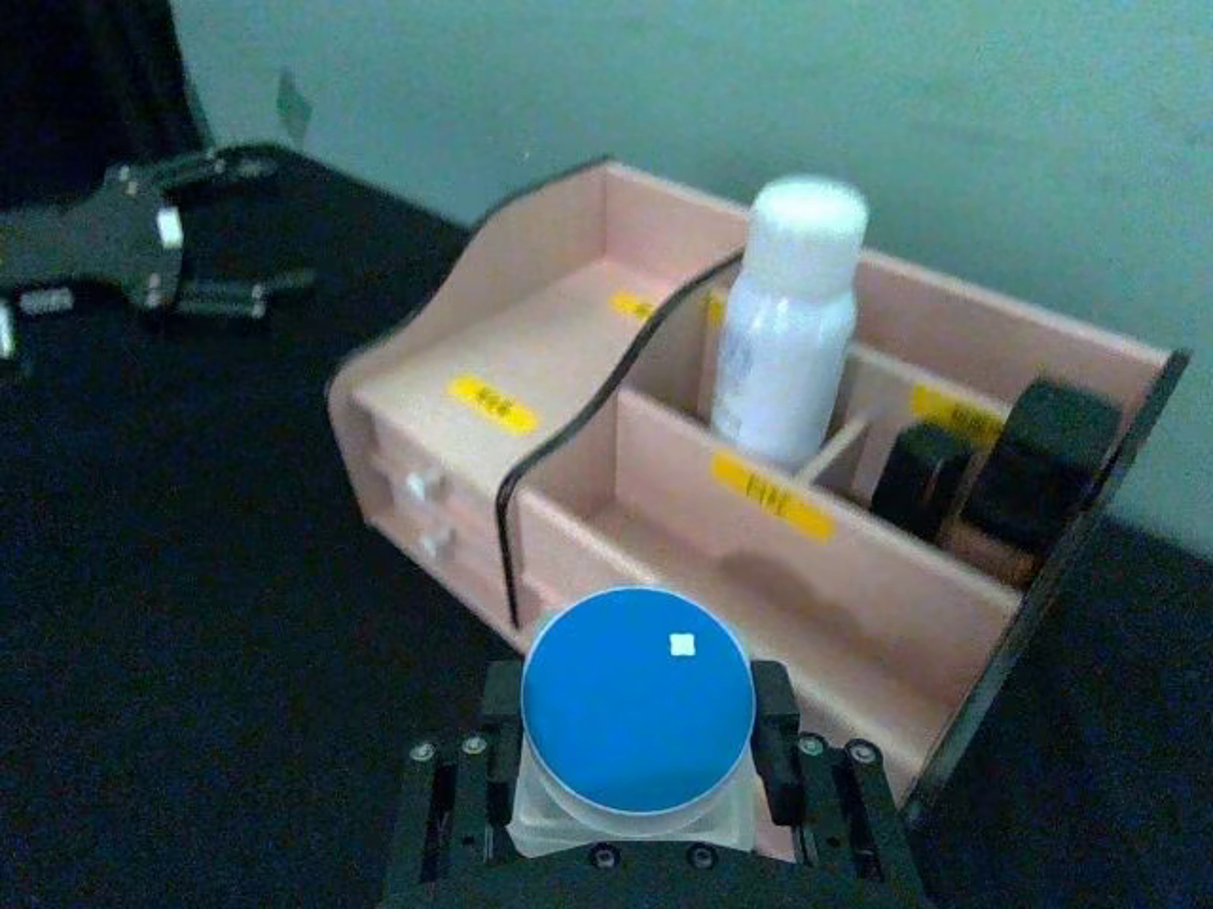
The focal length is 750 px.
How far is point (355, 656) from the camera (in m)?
0.33
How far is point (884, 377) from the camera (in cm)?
28.0
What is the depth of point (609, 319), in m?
0.38
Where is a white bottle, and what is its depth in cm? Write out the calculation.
Location: (789, 320)
Edge pixels: (755, 455), (825, 180)
Size in pixels = √((825 - 755)² + (455 - 180)²) = 284 px
Real size ≈ 9.7 cm
Distance from the camera = focal length · real size / size in pixels = 750 · 9.7 / 284 = 25.6 cm
